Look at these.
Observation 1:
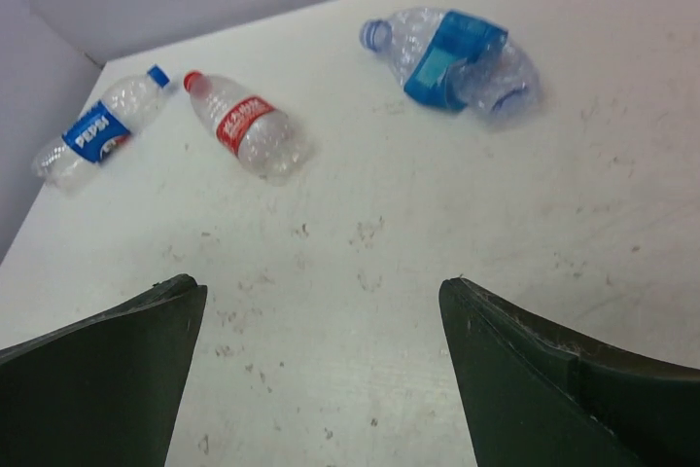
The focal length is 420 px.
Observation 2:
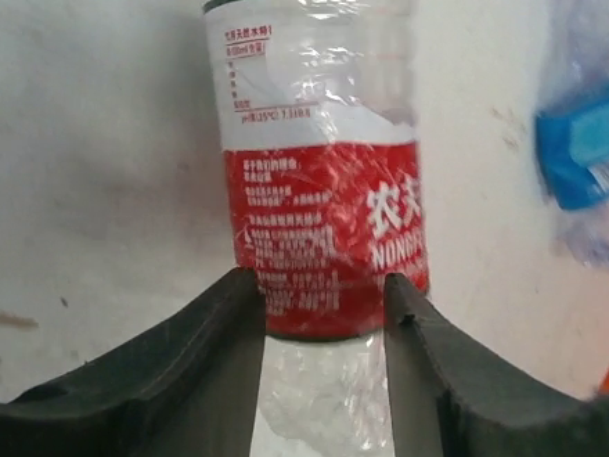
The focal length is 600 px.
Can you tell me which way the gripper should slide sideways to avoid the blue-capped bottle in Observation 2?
left
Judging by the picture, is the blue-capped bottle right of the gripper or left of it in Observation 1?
right
